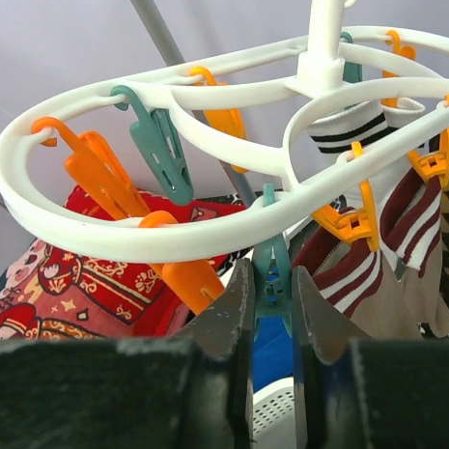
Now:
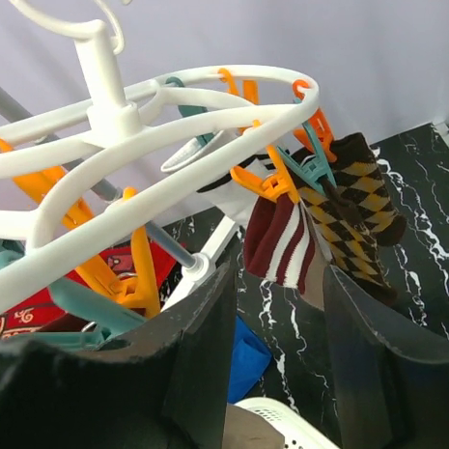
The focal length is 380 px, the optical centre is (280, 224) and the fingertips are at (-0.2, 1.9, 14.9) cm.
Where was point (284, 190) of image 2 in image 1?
[441, 171]
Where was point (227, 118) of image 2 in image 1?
[415, 86]
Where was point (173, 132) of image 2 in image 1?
[366, 92]
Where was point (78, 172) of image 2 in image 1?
[301, 115]
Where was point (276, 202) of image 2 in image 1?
[427, 181]
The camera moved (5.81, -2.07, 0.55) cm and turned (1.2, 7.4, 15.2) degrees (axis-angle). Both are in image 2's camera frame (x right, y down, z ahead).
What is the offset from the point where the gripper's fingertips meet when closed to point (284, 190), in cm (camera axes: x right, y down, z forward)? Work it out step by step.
Match in image 1: (441, 171)
Lens distortion: small
Corrected for the turn = (441, 171) rotated by (-1.2, -7.4, -15.2) degrees = (369, 149)
Disparity in x = 369 - 284 = 85 px
Pixels from centre = 369 - 280 = 89 px
Depth = (focal length · move right - pixels from centre · move ahead) / disparity = (380 · 5.81 - 89 · 0.55) / 85 = (2207.8 - 48.95) / 85 = 2158.85 / 85 = 25.4 cm
Right of the camera = (x - centre x) · depth / focal length = (284 - 280) · 25.4 / 380 = 0.3 cm
Down from the camera = (y - centre y) · depth / focal length = (190 - 224) · 25.4 / 380 = -2.3 cm
Offset = (right, down, depth) - fingertips = (0.3, -2.3, 25.4) - (-0.2, 1.9, 14.9) = (0.5, -4.2, 10.5) cm
Between the fingers? no
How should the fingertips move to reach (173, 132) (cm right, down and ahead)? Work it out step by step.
Match in image 1: (366, 92)
Lens distortion: small
Corrected for the turn = (366, 92) rotated by (-1.2, -7.4, -15.2) degrees = (280, 92)
Disparity in x = 280 - 173 = 107 px
Pixels from centre = 280 - 280 = 0 px
Depth = (focal length · move right - pixels from centre · move ahead) / disparity = (380 · 5.81 - 0 · 0.55) / 107 = (2207.8 - 0) / 107 = 2207.8 / 107 = 20.6 cm
Right of the camera = (x - centre x) · depth / focal length = (173 - 280) · 20.6 / 380 = -5.8 cm
Down from the camera = (y - centre y) · depth / focal length = (132 - 224) · 20.6 / 380 = -5.0 cm
Offset = (right, down, depth) - fingertips = (-5.8, -5.0, 20.6) - (-0.2, 1.9, 14.9) = (-5.6, -6.9, 5.7) cm
Between the fingers? no
